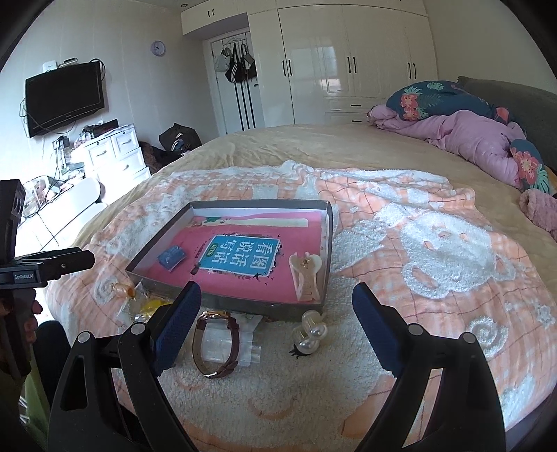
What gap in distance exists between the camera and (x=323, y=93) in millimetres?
2201

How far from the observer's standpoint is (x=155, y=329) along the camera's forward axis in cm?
6.9

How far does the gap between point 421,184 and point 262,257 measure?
18.52 inches

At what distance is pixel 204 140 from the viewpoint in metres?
2.961

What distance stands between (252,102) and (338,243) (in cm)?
335.9

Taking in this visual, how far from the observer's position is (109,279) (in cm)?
30.3

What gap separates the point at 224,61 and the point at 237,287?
358.8cm

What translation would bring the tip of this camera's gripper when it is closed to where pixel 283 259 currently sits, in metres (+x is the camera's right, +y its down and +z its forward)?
(0.009, 0.011, 0.191)

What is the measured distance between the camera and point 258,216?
0.423m

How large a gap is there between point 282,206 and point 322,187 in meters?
0.118

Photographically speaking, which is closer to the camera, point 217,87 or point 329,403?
point 329,403

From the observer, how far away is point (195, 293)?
0.103 m

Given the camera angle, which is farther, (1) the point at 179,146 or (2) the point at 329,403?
(1) the point at 179,146

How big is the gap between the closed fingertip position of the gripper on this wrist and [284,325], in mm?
126

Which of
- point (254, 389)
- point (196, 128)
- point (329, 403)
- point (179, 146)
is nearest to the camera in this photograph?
point (329, 403)

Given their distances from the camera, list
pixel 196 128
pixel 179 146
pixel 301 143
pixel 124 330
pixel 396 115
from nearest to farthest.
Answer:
pixel 124 330, pixel 301 143, pixel 396 115, pixel 179 146, pixel 196 128

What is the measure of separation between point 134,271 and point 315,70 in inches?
107.72

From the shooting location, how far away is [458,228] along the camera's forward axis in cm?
29.4

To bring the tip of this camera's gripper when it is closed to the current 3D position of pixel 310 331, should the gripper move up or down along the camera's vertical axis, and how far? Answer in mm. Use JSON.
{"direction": "down", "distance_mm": 61}

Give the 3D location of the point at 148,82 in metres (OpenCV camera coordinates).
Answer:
(-1.418, -1.609, 1.622)

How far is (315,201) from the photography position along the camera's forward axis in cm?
38.8

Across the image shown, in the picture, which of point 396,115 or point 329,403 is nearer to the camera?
point 329,403

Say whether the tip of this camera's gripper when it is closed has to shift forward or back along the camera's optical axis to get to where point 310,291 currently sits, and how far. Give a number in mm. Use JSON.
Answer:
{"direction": "forward", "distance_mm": 110}

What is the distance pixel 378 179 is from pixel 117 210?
32.56 inches

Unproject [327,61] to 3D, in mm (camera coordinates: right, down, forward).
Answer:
(601, -2011, 1934)

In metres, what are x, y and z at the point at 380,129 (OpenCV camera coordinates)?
(0.759, -0.726, 1.319)

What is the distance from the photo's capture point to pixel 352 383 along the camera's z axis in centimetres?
15.1
